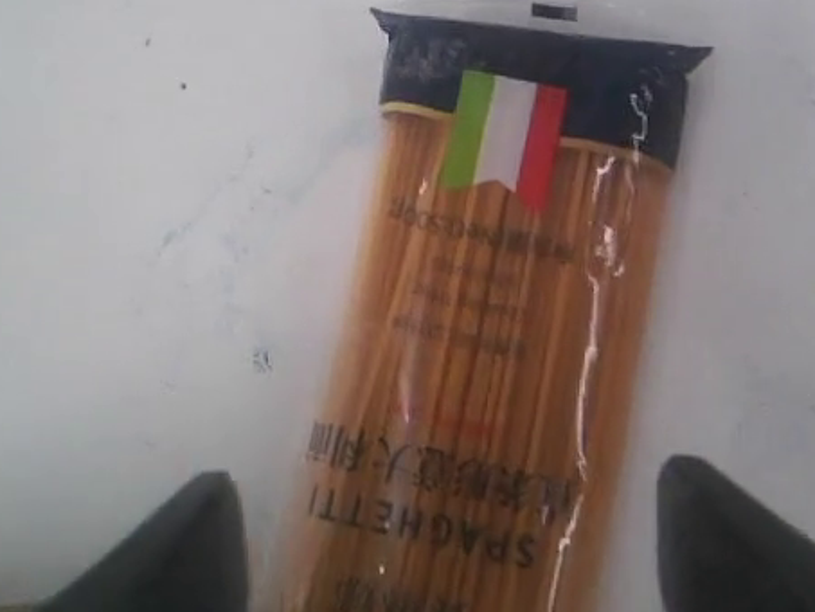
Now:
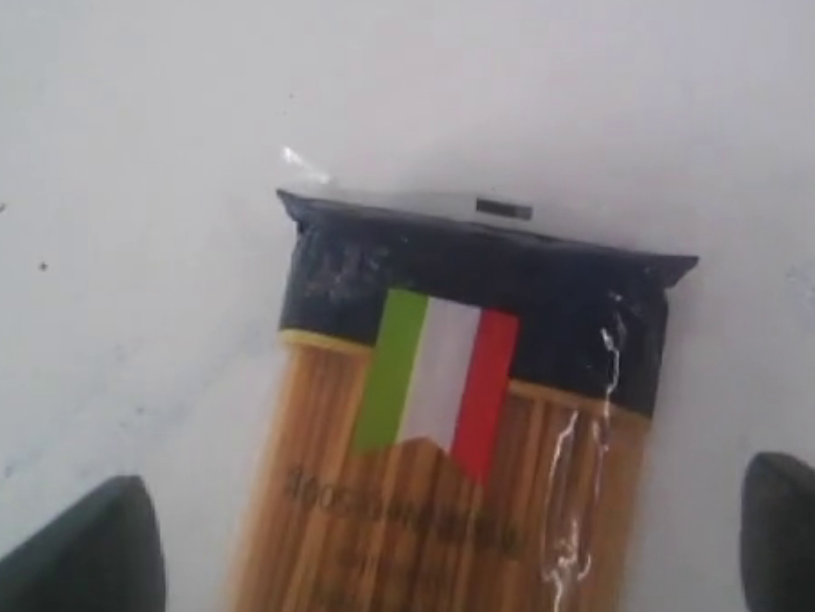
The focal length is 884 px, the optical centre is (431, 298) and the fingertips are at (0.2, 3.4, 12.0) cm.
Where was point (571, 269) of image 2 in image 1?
[609, 53]
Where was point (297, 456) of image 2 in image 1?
[399, 191]
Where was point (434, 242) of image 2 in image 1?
[499, 35]
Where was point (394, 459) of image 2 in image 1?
[473, 195]
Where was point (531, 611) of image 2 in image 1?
[579, 300]
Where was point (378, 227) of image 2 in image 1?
[455, 26]
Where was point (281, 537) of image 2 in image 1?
[390, 245]
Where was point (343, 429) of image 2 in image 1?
[433, 173]
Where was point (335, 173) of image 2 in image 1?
out of view
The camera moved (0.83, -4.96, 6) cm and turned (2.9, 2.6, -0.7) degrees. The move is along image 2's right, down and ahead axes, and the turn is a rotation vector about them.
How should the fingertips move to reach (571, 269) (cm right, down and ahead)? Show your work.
Match in image 1: (609, 53)
Lens distortion: small
With the camera's turn undone = (609, 53) rotated by (-2.9, -2.6, 0.7) degrees = (568, 104)
Parallax in y = 104 - 269 = -165 px
Pixels from centre = 104 - 298 = -194 px
Depth = (focal length * move down - pixels from centre * move ahead) / parallax = (884 * (-4.96) - (-194) * 6) / (-165) = (-4384.64 - (-1164)) / (-165) = -3220.64 / (-165) = 19.5 cm
Right of the camera = (x - centre x) * depth / focal length = (571 - 431) * 19.5 / 884 = 3.1 cm
Down from the camera = (y - centre y) * depth / focal length = (269 - 298) * 19.5 / 884 = -0.6 cm
Offset = (right, down, depth) - fingertips = (3.1, -0.6, 19.5) - (0.2, 3.4, 12.0) = (2.9, -4.0, 7.5) cm
Would the fingertips close on that exact spot? no
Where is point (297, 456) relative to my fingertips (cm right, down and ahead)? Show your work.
Match in image 1: (399, 191)
Lens distortion: small
With the camera's turn undone = (399, 191) rotated by (-2.9, -2.6, 0.7) degrees = (360, 235)
Parallax in y = 235 - 456 = -221 px
Pixels from centre = 235 - 298 = -63 px
Depth = (focal length * move down - pixels from centre * move ahead) / parallax = (884 * (-4.96) - (-63) * 6) / (-221) = (-4384.64 - (-378)) / (-221) = -4006.64 / (-221) = 18.1 cm
Right of the camera = (x - centre x) * depth / focal length = (297 - 431) * 18.1 / 884 = -2.7 cm
Down from the camera = (y - centre y) * depth / focal length = (456 - 298) * 18.1 / 884 = 3.2 cm
Offset = (right, down, depth) - fingertips = (-2.7, 3.2, 18.1) - (0.2, 3.4, 12.0) = (-2.9, -0.2, 6.1) cm
Would the fingertips close on that exact spot? no
